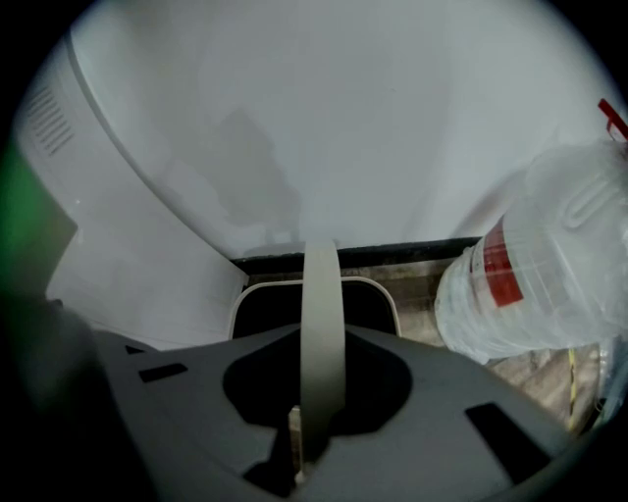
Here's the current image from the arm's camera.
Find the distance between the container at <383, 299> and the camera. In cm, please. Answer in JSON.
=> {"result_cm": 18.9}
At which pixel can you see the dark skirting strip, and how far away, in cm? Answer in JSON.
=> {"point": [411, 250], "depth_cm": 33.8}
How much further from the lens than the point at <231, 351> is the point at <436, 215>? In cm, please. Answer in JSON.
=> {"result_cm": 19.2}
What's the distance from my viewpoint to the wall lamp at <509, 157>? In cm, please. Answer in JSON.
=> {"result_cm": null}
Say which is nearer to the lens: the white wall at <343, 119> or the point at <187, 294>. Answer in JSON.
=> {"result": "white wall at <343, 119>"}
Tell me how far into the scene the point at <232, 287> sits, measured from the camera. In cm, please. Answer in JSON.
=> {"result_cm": 40.1}
